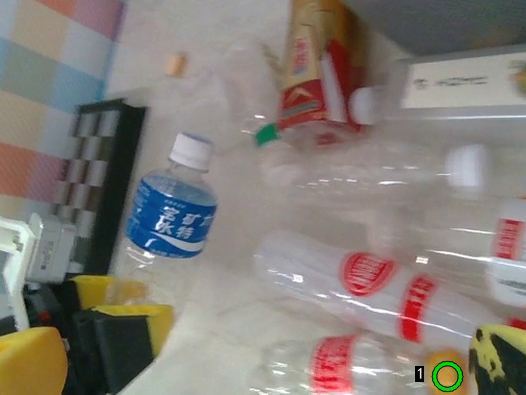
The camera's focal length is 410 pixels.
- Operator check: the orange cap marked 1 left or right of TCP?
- Right
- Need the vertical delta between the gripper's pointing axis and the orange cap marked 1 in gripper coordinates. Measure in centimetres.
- Down: 13.5cm
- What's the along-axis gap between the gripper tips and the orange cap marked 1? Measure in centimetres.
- 10.3cm
